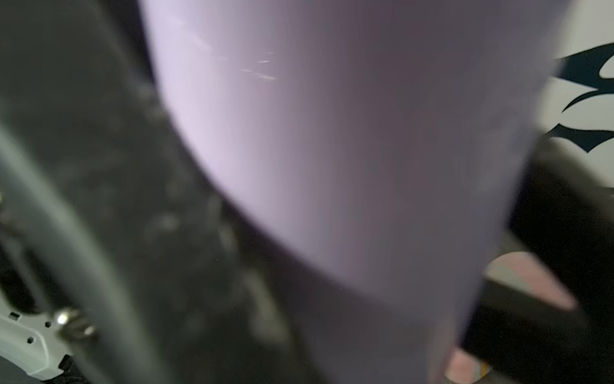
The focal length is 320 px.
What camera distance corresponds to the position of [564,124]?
0.541 meters

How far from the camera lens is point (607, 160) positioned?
50.5cm

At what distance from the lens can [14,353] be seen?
30.5 cm

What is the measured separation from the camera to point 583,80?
49.6cm

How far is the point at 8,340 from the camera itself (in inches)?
11.78

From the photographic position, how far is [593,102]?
495mm

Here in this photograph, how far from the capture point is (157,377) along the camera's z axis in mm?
40

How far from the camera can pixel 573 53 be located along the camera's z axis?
1.633 feet
